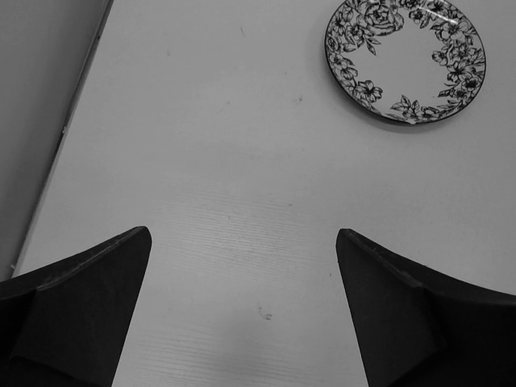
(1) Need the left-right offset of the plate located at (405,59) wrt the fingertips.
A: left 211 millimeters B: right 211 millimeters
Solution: B
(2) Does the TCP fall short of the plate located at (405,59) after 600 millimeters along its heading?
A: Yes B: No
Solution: B
